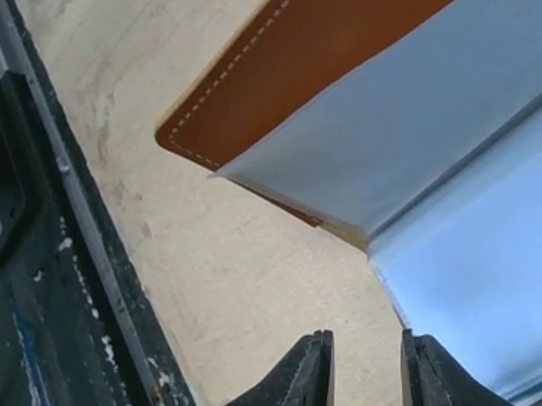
depth at the surface at (84, 343): 34 cm
closest between the surface at (43, 266) and the surface at (445, 172): The surface at (445, 172)
the surface at (136, 196) distance from lens: 33 cm
the surface at (6, 156) distance from viewpoint: 42 cm
the surface at (461, 342) depth (from camera): 18 cm
